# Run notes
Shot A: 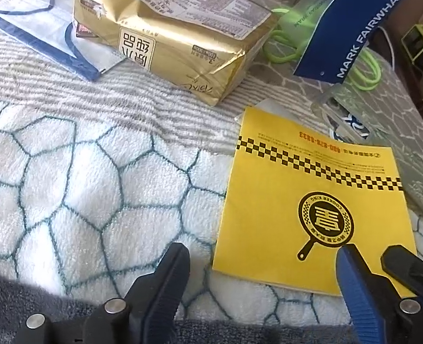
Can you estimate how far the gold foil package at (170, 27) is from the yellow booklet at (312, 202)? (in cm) 13 centimetres.
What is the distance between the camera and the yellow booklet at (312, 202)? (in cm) 16 centimetres.
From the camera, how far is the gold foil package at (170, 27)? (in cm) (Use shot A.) 15 centimetres.
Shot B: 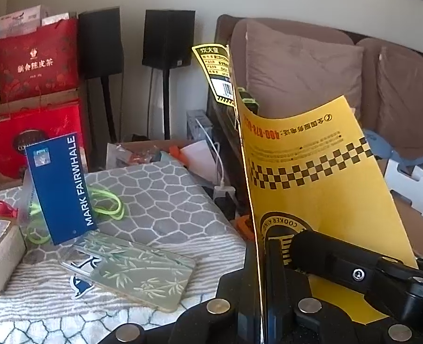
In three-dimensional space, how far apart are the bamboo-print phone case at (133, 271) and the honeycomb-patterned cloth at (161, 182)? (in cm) 20 centimetres.
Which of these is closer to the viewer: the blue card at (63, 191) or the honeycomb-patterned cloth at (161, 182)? The blue card.
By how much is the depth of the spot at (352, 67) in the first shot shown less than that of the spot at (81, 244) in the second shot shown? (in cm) 8 centimetres.
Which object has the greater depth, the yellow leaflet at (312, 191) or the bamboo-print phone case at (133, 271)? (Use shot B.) The bamboo-print phone case.
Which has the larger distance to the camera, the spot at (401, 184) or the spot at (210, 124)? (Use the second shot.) The spot at (210, 124).
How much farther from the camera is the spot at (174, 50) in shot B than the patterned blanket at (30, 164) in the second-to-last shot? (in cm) 87 centimetres.
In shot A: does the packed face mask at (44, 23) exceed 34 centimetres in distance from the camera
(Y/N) N.
